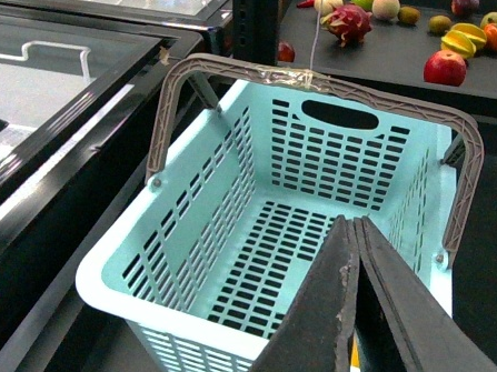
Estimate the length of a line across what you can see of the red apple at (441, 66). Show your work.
Physical size ≈ 9.0 cm
Opposite edges: (425, 64), (465, 70)
Apparent size = sqrt((465 - 425)^2 + (70 - 64)^2) = 40 px
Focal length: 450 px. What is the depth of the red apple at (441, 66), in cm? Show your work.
Depth = focal length * physical size / apparent size = 450 * 9.0 / 40 = 101.2 cm
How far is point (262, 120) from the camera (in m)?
0.630
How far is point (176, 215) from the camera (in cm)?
44.7
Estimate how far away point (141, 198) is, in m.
0.403
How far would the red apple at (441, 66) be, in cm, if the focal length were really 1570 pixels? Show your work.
Depth = focal length * physical size / apparent size = 1570 * 9.0 / 40 = 353.2 cm
